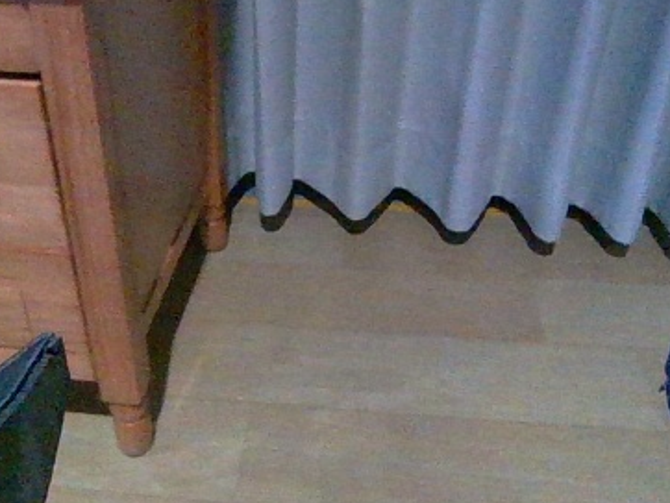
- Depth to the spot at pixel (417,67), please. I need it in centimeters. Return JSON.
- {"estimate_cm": 94.9}
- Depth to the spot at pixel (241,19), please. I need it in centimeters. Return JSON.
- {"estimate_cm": 92.3}
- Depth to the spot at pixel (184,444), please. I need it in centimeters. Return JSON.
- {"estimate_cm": 76.5}
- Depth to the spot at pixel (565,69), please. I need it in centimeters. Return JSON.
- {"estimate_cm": 91.1}
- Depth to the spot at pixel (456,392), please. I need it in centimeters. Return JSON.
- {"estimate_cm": 83.6}
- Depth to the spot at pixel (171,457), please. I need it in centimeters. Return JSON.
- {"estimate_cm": 75.2}
